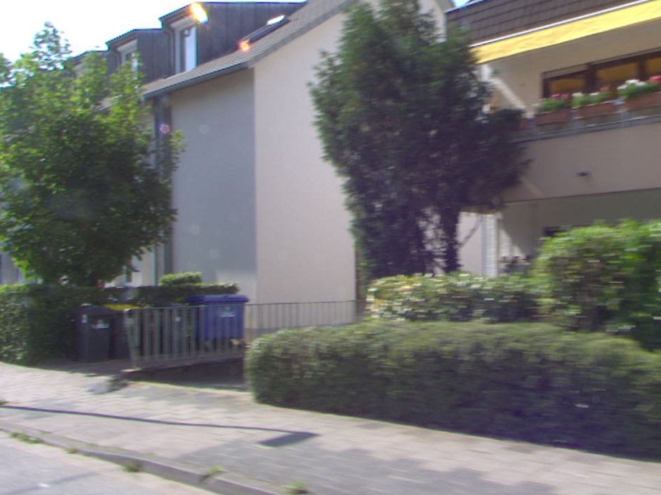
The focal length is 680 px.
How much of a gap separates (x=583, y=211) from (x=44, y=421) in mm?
8873

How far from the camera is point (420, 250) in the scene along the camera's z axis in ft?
36.6

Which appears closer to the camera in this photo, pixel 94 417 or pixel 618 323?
pixel 618 323

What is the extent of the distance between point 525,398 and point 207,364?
7709mm

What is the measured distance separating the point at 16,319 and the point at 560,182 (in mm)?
10705

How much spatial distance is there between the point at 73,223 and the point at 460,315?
9429 millimetres

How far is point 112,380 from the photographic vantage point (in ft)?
37.8

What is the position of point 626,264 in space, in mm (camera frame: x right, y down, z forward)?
(2827, 144, 6174)

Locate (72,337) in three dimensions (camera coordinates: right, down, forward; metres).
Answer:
(-5.05, 1.75, 14.61)

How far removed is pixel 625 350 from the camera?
17.2 feet

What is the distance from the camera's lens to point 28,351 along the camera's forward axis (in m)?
14.1

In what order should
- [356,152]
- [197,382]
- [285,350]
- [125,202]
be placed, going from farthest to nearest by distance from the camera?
[125,202], [197,382], [356,152], [285,350]

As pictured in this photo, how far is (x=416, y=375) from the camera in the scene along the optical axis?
683 cm

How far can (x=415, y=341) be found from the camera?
6.76m

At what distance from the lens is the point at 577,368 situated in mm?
5588

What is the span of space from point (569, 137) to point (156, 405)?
6954mm

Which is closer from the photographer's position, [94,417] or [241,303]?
[94,417]

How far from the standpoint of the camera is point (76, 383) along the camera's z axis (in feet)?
37.9

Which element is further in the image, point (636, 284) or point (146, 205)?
point (146, 205)

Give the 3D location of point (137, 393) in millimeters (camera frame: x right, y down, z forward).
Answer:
(-2671, 2007, 10133)

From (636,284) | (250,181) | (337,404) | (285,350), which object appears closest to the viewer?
(636,284)

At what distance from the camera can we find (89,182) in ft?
49.1

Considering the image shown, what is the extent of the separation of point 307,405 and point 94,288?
8.03 meters
